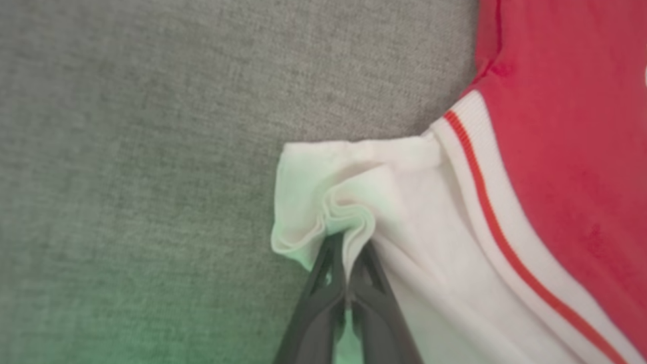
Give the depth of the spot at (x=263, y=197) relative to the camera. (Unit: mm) About 90 millimetres.
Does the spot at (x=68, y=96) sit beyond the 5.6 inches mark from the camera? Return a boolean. False
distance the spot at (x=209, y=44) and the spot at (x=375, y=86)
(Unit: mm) About 47 millimetres.
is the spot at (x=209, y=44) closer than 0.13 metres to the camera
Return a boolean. True
